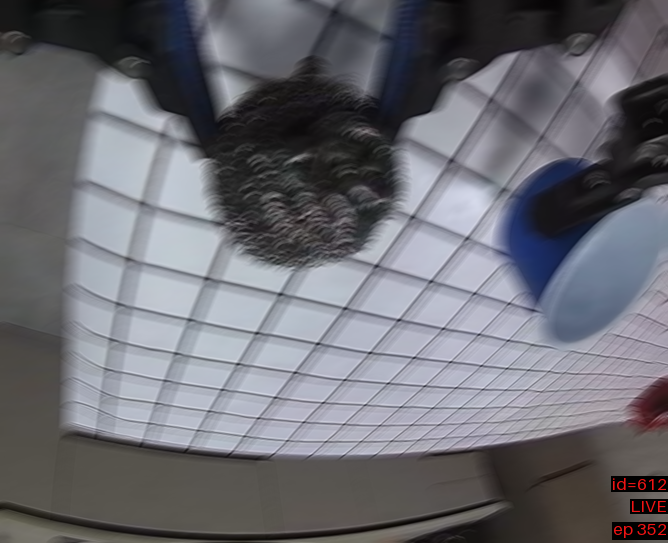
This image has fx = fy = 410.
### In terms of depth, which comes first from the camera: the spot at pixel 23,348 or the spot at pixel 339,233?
The spot at pixel 339,233.

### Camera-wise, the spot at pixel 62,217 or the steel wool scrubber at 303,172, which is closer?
The steel wool scrubber at 303,172.

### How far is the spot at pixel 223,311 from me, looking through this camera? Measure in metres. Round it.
About 0.25 meters.

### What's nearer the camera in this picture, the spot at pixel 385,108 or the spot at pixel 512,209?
The spot at pixel 385,108.

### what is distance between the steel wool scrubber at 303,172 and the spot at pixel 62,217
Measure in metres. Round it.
About 1.31 meters.

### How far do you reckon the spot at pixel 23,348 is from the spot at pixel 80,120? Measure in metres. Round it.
About 0.99 meters.

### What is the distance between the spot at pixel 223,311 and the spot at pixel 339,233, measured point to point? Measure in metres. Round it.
About 0.17 meters.

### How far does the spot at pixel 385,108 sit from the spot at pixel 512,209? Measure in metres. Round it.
About 0.11 meters.

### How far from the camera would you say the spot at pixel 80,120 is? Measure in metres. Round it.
About 0.90 meters.

